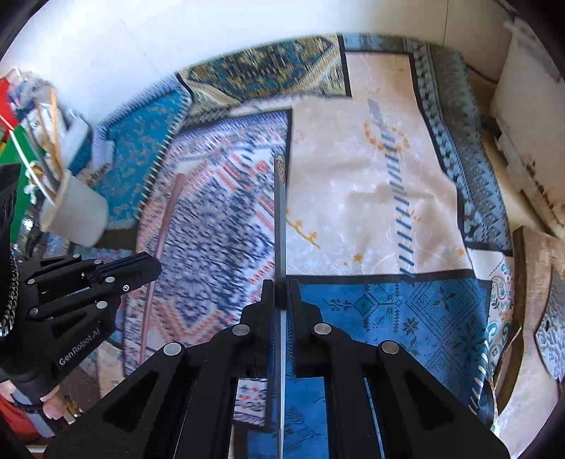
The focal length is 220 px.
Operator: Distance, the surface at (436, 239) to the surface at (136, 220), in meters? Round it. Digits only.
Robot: 0.32
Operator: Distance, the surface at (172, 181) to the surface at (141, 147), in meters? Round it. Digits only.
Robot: 0.14
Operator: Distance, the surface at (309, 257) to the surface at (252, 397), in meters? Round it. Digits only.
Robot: 0.13
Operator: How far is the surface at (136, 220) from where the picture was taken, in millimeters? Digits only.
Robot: 233
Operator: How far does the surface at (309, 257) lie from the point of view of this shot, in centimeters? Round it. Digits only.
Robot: 17
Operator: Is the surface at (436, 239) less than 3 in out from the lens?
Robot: No
